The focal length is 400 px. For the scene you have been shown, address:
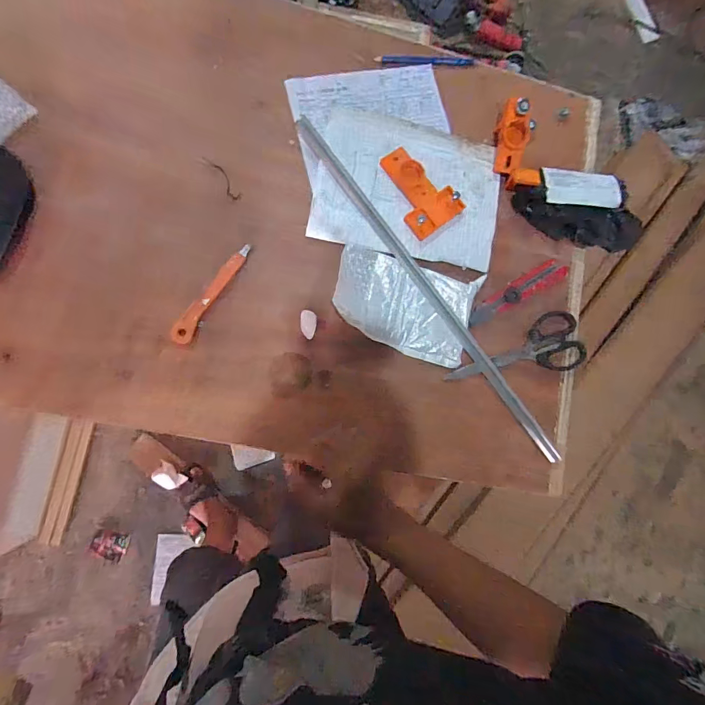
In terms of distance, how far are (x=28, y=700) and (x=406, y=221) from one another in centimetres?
169.8

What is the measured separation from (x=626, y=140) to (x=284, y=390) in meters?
1.93

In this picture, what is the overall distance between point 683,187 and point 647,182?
0.12 metres

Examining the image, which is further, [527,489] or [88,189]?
[527,489]

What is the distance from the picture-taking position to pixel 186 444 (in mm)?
1281

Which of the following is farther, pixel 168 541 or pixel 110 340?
pixel 168 541

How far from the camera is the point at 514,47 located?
159.0cm

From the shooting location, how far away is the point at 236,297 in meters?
0.48

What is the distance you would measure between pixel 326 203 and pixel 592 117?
1.432 ft

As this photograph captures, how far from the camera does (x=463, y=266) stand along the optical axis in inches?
20.92

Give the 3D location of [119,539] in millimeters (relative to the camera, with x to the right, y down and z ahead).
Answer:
(-759, 610, 1291)

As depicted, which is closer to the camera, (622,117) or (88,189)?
(88,189)

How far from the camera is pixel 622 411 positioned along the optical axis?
5.224ft

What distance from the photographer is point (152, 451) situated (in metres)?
1.30

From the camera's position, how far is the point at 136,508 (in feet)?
4.25

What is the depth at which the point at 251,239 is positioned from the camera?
19.25 inches

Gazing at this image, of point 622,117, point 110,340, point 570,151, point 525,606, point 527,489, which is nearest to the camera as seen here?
point 525,606

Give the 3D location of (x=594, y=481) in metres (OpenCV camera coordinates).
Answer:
(0.938, 0.497, 1.533)

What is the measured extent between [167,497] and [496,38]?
2.12 m

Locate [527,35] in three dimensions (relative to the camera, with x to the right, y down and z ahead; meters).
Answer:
(0.719, -1.299, 1.623)

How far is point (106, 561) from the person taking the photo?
50.26 inches

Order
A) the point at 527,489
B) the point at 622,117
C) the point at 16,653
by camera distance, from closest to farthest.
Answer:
1. the point at 527,489
2. the point at 16,653
3. the point at 622,117

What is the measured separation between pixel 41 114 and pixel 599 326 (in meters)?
1.70
